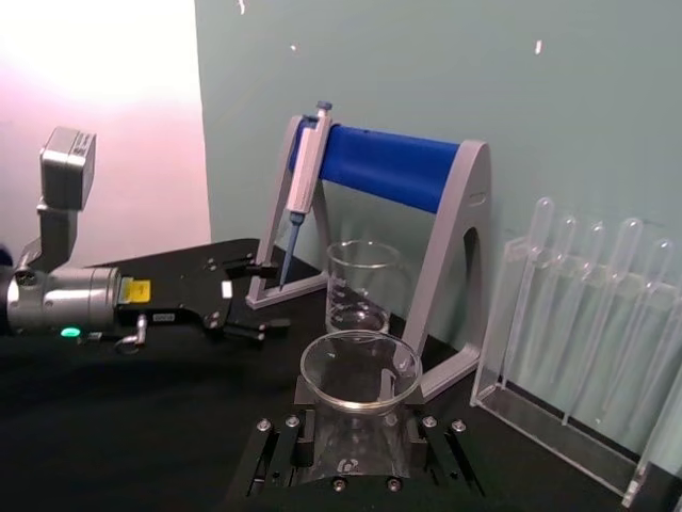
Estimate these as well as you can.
[request] How far does the stand located at (398, 169) lie from the point of view of this shot? Reply in plain English.
[reply] Depth: 438 millimeters.
[request] ok so the surface at (153, 480) and the surface at (580, 336), which one is further away from the camera in this shot
Reply in plain English.
[reply] That would be the surface at (580, 336).
[request] Give me the range from the camera to the surface at (200, 425). Reply in plain English.
[reply] The camera is 401 millimeters from the surface at (200, 425).
[request] For this image, determine the depth of the surface at (288, 118). Reply in plain English.
[reply] Around 742 millimeters.
